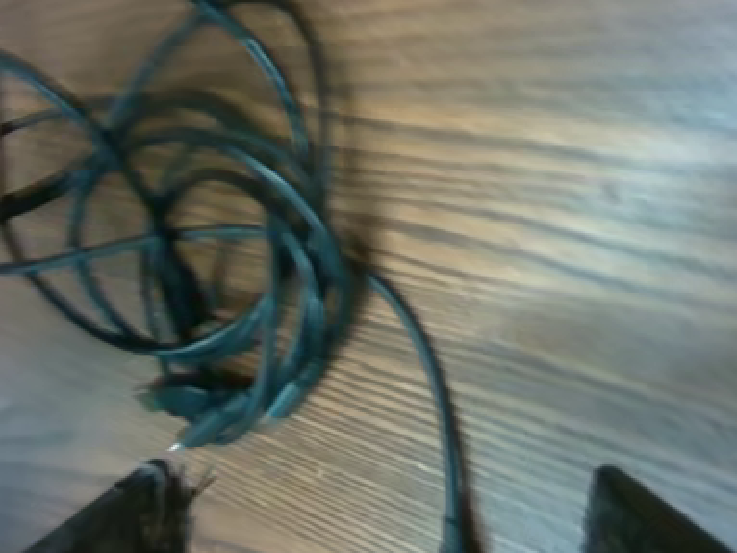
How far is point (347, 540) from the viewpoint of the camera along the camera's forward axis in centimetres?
22.8

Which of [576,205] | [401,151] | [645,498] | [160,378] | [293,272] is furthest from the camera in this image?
[160,378]

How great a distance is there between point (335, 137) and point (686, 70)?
11.0 centimetres

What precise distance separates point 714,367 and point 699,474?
3.0cm

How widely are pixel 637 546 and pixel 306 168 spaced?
0.17 metres

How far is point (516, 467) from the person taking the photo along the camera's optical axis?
0.19m

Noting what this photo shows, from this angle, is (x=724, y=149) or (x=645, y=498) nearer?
(x=645, y=498)

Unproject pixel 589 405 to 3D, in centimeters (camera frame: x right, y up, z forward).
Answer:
(6.4, -3.7, 17.7)

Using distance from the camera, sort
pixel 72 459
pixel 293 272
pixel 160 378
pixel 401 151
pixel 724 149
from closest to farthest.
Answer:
pixel 724 149
pixel 401 151
pixel 293 272
pixel 160 378
pixel 72 459

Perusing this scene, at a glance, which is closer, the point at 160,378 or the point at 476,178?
the point at 476,178

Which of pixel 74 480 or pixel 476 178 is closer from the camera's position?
pixel 476 178

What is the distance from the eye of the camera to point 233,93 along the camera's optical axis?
0.777 ft

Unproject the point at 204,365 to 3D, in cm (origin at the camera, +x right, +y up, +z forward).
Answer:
(-6.4, -3.5, 25.1)

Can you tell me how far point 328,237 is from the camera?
20.9cm

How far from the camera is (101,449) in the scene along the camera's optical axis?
301mm

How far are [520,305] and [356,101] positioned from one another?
8.6 cm

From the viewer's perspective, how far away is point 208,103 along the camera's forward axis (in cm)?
24.4

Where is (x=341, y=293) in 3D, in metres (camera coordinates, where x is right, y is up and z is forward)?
(-0.009, -0.006, 0.213)

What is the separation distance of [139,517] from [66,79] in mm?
265

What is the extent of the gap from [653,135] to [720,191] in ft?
0.07

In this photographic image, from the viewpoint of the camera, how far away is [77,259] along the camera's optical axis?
29.4cm

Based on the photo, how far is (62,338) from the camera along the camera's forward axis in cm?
30.8

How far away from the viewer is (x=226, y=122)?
0.24 metres
